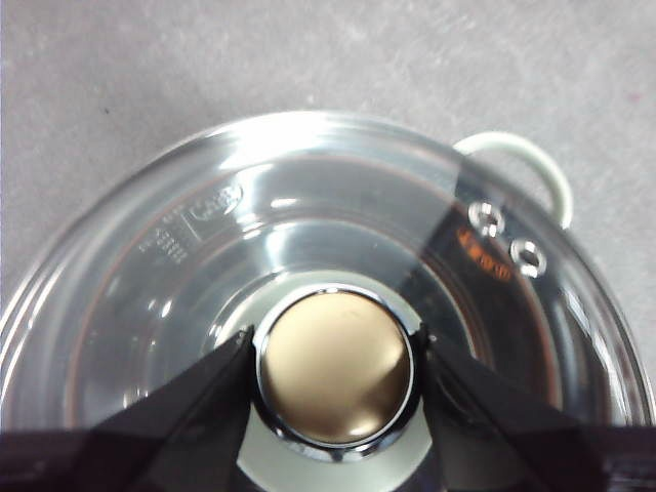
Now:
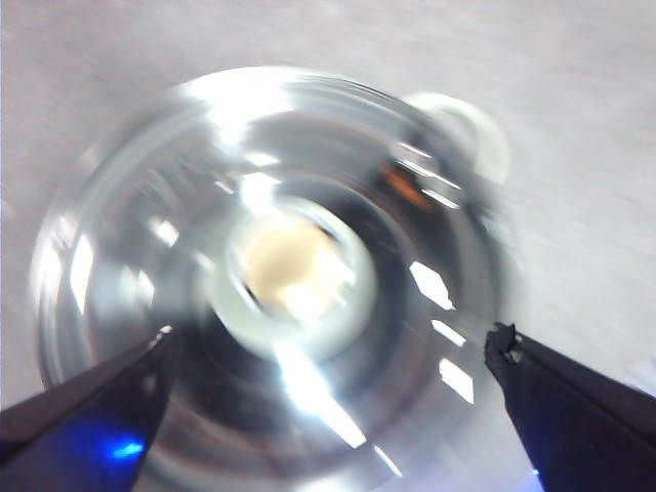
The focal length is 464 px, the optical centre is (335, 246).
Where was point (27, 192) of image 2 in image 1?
[22, 237]
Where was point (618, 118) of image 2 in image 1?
out of view
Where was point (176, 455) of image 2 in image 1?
on the gripper
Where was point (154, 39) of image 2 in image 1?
[166, 69]
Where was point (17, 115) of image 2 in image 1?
[16, 152]
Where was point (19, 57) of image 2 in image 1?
[20, 90]
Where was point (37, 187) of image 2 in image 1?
[34, 231]
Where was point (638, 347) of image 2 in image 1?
out of view
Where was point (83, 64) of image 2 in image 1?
[89, 96]
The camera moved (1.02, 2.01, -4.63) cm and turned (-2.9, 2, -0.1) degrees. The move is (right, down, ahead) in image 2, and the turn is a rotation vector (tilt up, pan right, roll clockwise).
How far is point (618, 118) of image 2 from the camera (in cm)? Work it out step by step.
Same point in image 1: out of view, so can't triangulate
Estimated depth ≈ 43.8 cm
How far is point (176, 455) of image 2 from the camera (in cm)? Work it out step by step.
Same point in image 1: it moves with the camera, so can't triangulate
Estimated depth ≈ 5.4 cm
